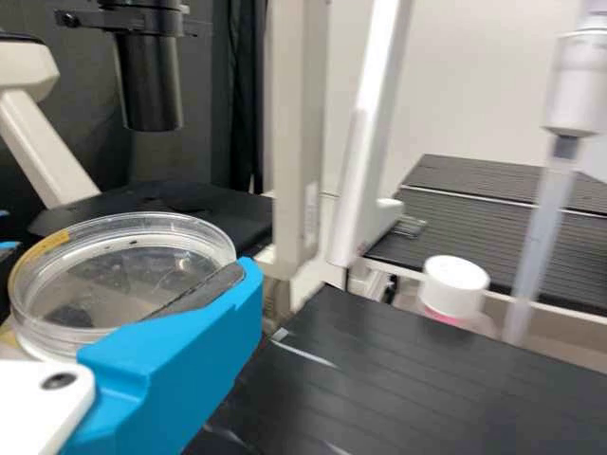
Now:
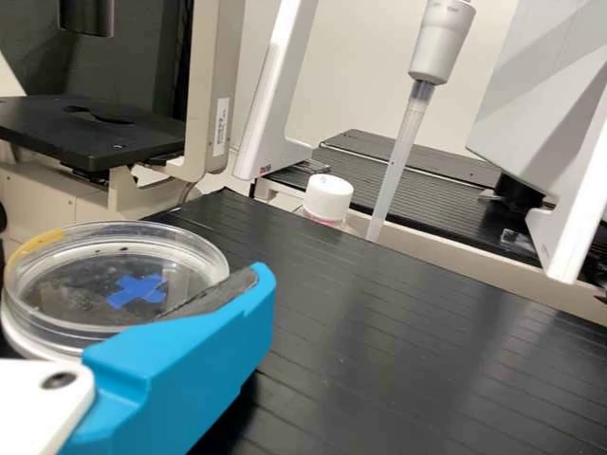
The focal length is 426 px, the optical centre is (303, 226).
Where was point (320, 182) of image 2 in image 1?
[440, 271]
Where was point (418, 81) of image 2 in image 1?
[560, 136]
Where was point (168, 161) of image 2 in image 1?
[257, 258]
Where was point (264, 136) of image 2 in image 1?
[358, 213]
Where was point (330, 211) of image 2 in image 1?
[457, 308]
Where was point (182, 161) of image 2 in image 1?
[273, 257]
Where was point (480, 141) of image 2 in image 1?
[603, 166]
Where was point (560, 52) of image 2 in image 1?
out of view
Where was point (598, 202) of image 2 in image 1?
out of view
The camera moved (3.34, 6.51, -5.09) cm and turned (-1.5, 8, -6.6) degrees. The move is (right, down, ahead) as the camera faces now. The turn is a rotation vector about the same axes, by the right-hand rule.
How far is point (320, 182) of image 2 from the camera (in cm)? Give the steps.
In image 1: (440, 271)
Lens distortion: small
Corrected for the turn = (440, 271) rotated by (1.5, -8, 6.6) degrees = (371, 270)
Shift in y = 270 - 182 = 88 px
Pixels from centre = 270 - 226 = 44 px
Depth = (focal length * move down - pixels from centre * move ahead) / shift = (426 * 6.51 - 44 * (-5.09)) / 88 = (2773.26 - (-223.96)) / 88 = 2997.22 / 88 = 34.1 cm
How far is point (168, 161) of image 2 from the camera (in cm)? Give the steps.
In image 1: (257, 258)
Lens distortion: small
Corrected for the turn = (257, 258) rotated by (1.5, -8, 6.6) degrees = (193, 238)
Shift in y = 238 - 161 = 77 px
Pixels from centre = 238 - 226 = 12 px
Depth = (focal length * move down - pixels from centre * move ahead) / shift = (426 * 6.51 - 12 * (-5.09)) / 77 = (2773.26 - (-61.08)) / 77 = 2834.34 / 77 = 36.8 cm
